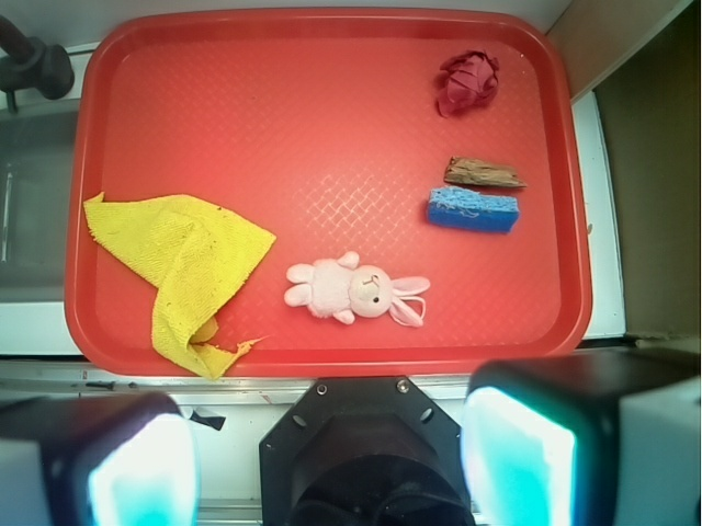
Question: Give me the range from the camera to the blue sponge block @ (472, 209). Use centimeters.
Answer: 27.4 centimeters, roughly.

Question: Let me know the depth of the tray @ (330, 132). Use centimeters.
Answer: Looks like 29.4 centimeters.

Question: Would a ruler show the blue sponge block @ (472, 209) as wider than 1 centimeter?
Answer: Yes.

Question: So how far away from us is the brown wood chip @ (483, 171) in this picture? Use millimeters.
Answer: Looks like 287 millimeters.

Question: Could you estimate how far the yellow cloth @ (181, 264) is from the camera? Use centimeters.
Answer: 26.3 centimeters, roughly.

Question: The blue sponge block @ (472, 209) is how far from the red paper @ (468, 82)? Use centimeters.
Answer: That's roughly 10.1 centimeters.

